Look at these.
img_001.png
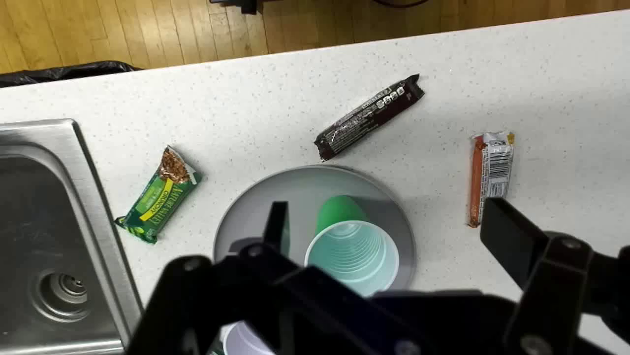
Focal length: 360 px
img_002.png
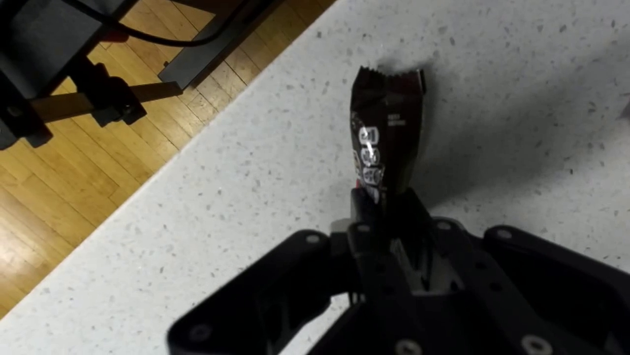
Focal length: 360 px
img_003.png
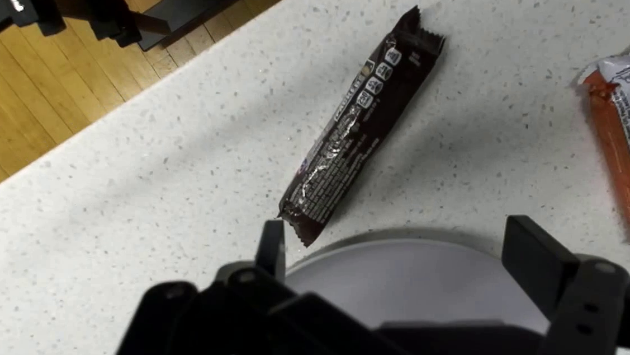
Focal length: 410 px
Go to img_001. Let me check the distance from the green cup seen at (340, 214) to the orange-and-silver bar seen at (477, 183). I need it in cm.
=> About 17.8 centimetres.
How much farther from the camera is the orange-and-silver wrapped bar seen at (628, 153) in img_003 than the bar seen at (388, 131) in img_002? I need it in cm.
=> 8.9 centimetres.
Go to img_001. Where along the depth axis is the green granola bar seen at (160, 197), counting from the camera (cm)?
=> About 43.2 centimetres.
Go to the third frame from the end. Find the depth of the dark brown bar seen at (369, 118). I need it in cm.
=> About 40.0 centimetres.
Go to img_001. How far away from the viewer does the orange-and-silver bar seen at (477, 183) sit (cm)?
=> About 43.5 centimetres.
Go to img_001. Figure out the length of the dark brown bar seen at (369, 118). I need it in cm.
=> About 13.3 centimetres.
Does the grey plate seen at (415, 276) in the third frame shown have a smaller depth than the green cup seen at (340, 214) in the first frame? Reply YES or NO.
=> YES.
